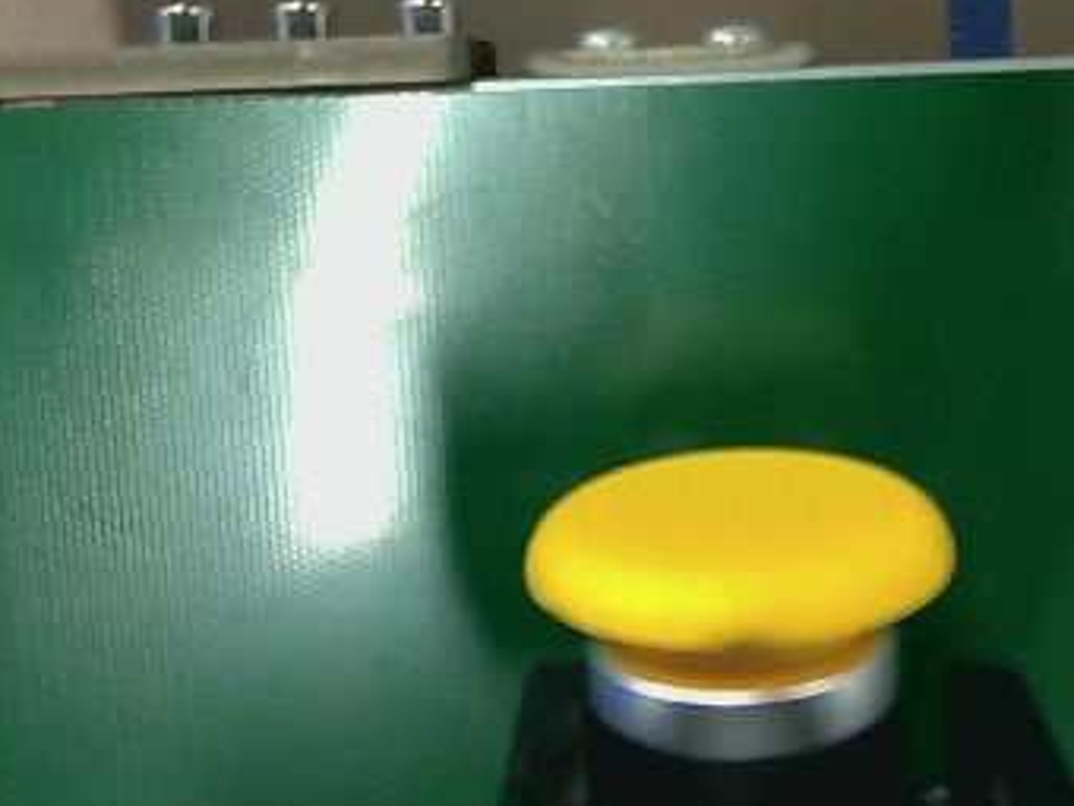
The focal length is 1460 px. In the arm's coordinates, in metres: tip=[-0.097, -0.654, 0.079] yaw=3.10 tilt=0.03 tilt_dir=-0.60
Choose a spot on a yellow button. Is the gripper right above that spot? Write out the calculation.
Yellow button: at (740, 554)
Spot straight below the gripper: (794, 748)
Error right in the image ≈ -0.006 m
Error up in the image ≈ 0.027 m
Image right, in the arm's axes = (cos(yaw), sin(yaw)) = (cos(3.10), sin(3.10)) = (-0.999, 0.042)
Image up, in the arm's axes = (-sin(yaw), cos(yaw)) = (-0.042, -0.999)
Move = error right × image right + error up × image up = -0.006 × (-0.999, 0.042) + 0.027 × (-0.042, -0.999) = (0.005, -0.027) m
New position = tip + move = (-0.097, -0.654) + (0.005, -0.027) = (-0.092, -0.681) m
Length of the move = √(0.005² + (-0.027)²) = 0.027 m
Lined up (within 0.02 m)? 0.027 ≥ 0.02, so no
